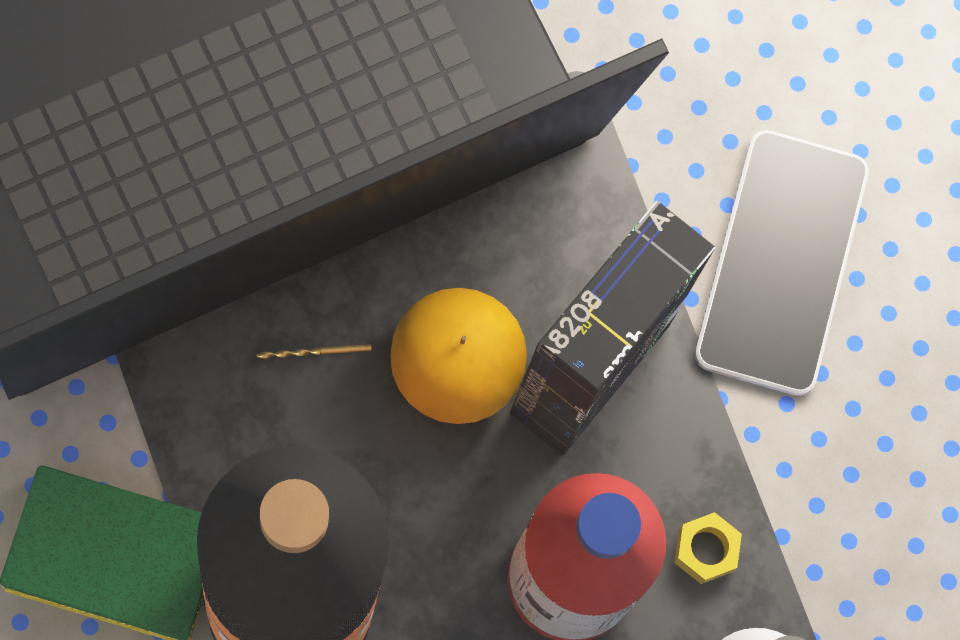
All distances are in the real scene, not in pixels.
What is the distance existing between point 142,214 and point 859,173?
398mm

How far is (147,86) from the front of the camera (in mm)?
1634

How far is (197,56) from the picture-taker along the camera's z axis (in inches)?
64.51

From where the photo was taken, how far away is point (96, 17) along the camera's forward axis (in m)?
1.64

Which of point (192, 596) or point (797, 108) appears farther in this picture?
point (797, 108)

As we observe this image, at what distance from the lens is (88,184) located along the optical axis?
5.308 feet

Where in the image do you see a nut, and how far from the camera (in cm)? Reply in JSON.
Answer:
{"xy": [722, 533], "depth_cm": 159.7}

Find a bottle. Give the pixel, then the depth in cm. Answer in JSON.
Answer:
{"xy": [586, 557], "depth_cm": 143.8}

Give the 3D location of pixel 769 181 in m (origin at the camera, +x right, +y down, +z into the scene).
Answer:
(0.161, -0.077, 1.650)

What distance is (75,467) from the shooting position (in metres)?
1.60

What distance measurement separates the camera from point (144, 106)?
5.348 feet

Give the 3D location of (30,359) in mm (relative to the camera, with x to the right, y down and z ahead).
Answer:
(-221, 19, 1460)

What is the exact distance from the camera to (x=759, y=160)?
165.2 centimetres

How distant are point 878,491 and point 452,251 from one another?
26.8 centimetres

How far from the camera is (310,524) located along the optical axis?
4.212ft

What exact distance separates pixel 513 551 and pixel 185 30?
341 millimetres

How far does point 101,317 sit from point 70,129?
0.23 m
